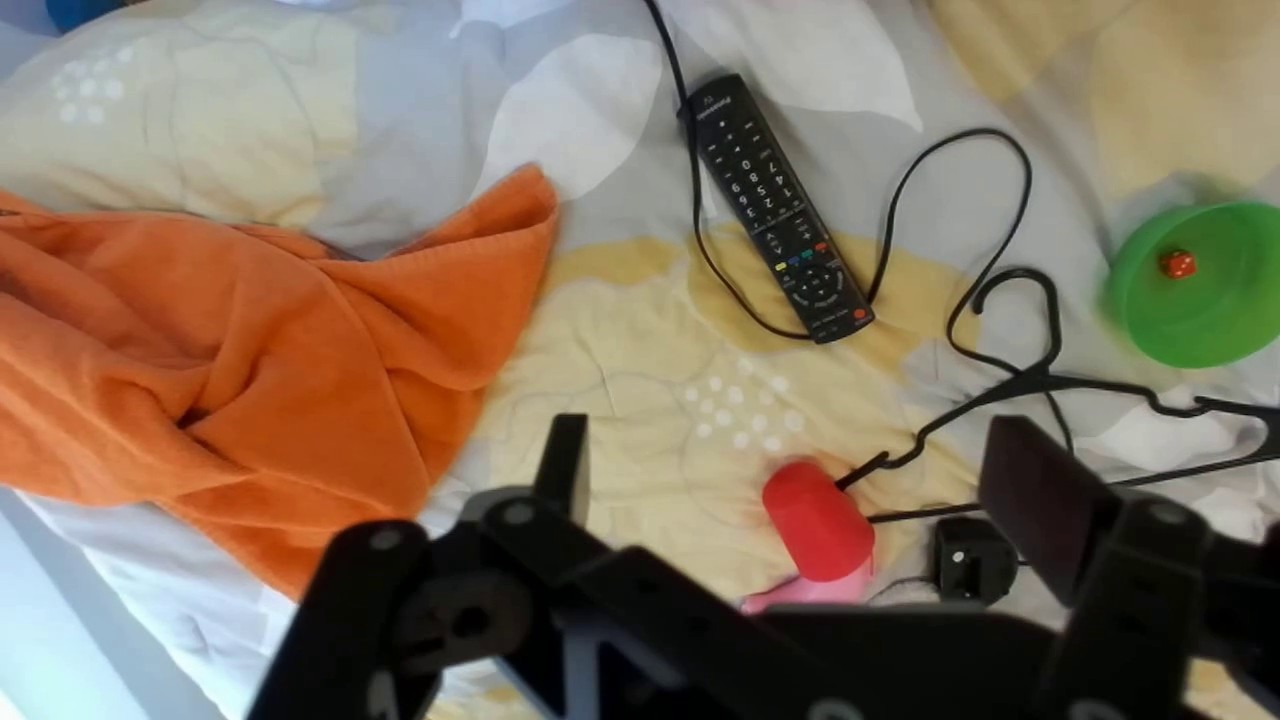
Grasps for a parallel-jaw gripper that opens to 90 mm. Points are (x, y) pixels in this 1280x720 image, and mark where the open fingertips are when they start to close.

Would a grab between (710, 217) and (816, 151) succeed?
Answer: Yes

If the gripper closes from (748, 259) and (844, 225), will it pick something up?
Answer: Yes

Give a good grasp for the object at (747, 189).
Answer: [[732, 234], [819, 181]]

